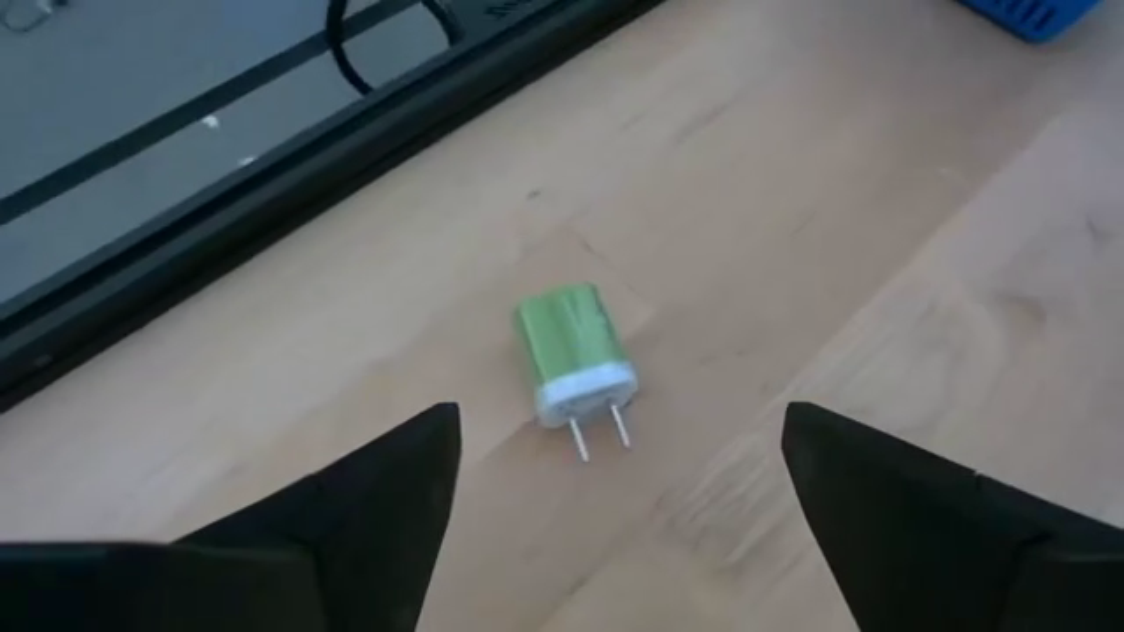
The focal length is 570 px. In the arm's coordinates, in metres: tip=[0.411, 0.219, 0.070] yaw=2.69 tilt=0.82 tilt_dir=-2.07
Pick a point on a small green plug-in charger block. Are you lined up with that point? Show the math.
Small green plug-in charger block: pixel (583, 369)
Where the gripper would land if lowered vertically: (588, 492)
Gap right in the picture ≈ -0.004 m
Gap up in the picture ≈ 0.028 m
Picture right, in the arm's axes = (cos(yaw), sin(yaw)) = (cos(2.69), sin(2.69)) = (-0.900, 0.436)
Picture up, in the arm's axes = (-sin(yaw), cos(yaw)) = (-0.436, -0.900)
Move = gap right · picture right + gap up · picture up = -0.004 · (-0.900, 0.436) + 0.028 · (-0.436, -0.900) = (-0.009, -0.027) m
Target = tip + move = (0.411, 0.219) + (-0.009, -0.027) = (0.402, 0.192) m
Distance to move = √((-0.009)² + (-0.027)²) = 0.028 m
Lined up (within 0.02 m)? 0.028 ≥ 0.02, so no
